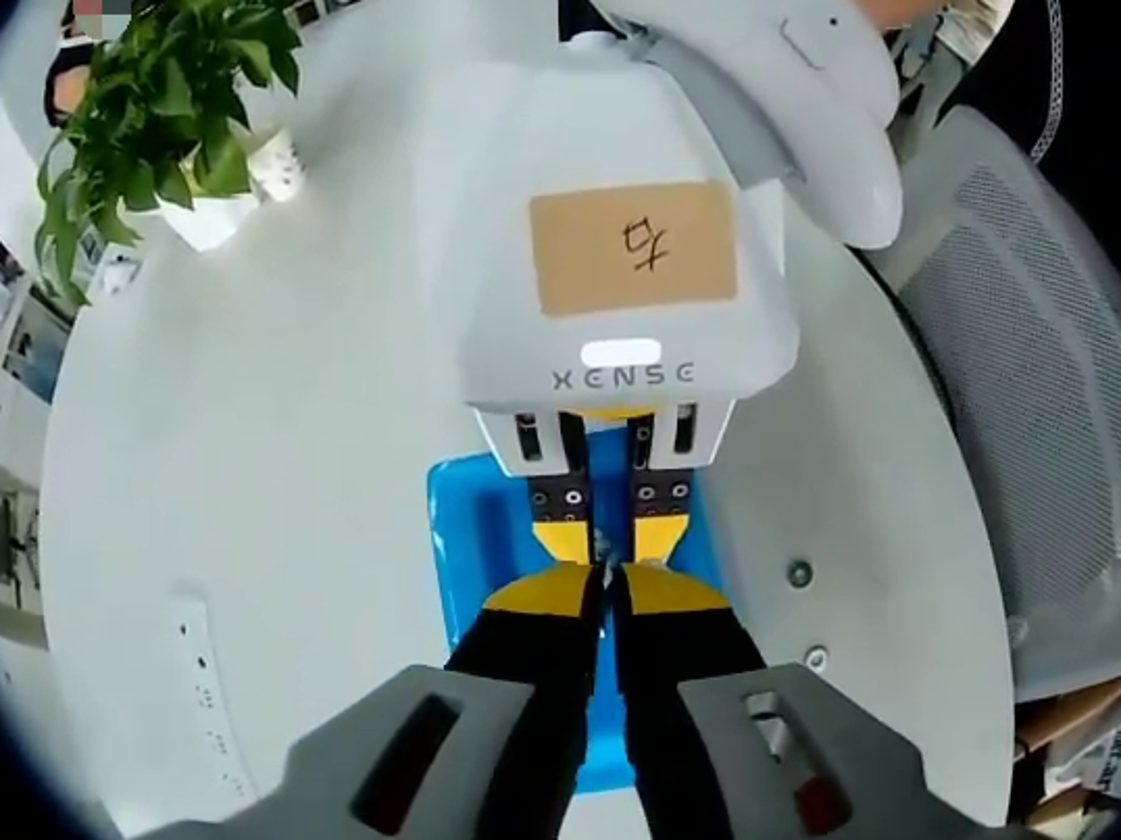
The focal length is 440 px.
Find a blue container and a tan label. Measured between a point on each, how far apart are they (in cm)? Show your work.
Blue container: at (484, 547), depth ≈ 21.8 cm
Tan label: at (646, 244), depth ≈ 5.1 cm
Gap across the image ≈ 13.1 cm
Depth gap = 21.8 - 5.1 = 16.7 cm
Total distance = √(gap across the image² + depth gap²) = √(13.1² + 16.7²) = 21.2 cm
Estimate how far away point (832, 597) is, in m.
0.201
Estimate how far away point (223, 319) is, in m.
0.305
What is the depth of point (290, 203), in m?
0.371
